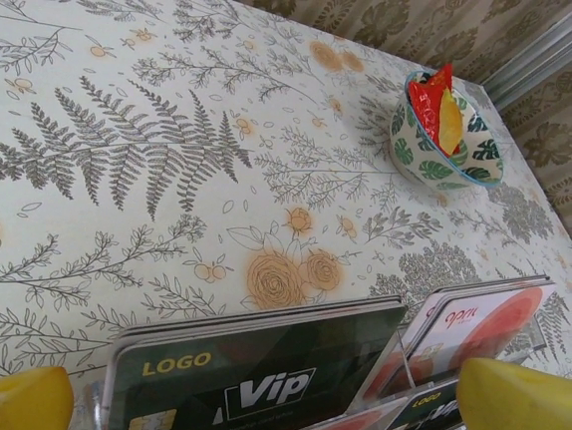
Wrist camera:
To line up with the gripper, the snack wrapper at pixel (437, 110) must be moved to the left in this image.
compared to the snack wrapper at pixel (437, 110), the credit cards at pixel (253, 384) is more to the left in this shot.
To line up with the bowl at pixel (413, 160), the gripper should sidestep right.
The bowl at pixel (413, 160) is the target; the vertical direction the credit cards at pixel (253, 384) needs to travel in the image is up.
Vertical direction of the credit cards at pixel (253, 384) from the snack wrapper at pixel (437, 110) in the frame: down
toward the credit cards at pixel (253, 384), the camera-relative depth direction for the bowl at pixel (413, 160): closer
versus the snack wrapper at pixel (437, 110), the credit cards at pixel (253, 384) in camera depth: closer
